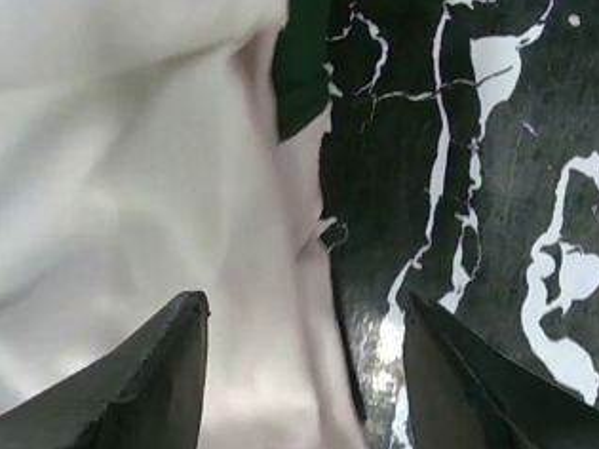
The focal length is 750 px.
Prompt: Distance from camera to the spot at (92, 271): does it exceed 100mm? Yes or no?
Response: Yes.

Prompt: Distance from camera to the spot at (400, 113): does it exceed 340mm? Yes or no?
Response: No.

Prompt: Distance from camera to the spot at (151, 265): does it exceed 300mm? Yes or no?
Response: No.

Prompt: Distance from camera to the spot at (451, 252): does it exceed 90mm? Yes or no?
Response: Yes.

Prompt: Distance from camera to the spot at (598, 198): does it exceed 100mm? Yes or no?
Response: Yes.

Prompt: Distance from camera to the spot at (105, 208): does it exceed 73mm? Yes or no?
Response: Yes.

